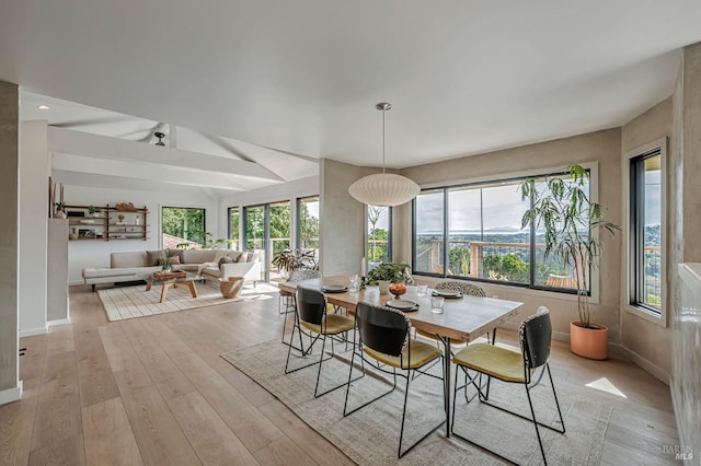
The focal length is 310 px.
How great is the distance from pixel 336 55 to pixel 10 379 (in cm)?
345

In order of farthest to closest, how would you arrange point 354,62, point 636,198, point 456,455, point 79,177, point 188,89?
point 79,177 > point 636,198 > point 188,89 > point 354,62 > point 456,455

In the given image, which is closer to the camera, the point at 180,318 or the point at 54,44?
the point at 54,44

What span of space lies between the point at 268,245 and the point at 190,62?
21.0 ft

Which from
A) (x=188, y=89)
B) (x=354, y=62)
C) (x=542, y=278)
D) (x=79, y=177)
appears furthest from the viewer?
(x=79, y=177)

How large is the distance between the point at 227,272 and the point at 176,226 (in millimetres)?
3819

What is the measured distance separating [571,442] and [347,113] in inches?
123

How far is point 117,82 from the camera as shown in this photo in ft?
8.09

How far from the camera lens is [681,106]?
2100 millimetres

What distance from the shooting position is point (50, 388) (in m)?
2.62

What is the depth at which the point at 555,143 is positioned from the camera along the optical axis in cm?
390

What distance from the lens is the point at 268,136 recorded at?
12.8ft

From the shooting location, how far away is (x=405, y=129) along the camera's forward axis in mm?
3617

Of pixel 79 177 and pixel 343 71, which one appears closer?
pixel 343 71

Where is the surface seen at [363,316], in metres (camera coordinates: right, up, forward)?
(0.09, -0.58, 2.16)

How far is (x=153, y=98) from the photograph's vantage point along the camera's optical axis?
2.78 m

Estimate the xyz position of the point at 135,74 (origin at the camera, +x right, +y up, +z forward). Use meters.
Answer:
(-1.62, 1.19, 2.36)

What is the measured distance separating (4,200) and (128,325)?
8.58ft

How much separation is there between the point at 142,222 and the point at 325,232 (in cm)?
673

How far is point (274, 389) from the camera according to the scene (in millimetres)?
2615

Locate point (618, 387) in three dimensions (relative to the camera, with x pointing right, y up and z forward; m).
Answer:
(2.28, -1.32, 2.67)

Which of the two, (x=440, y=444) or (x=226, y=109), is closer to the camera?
(x=440, y=444)

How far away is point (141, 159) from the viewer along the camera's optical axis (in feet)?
18.7
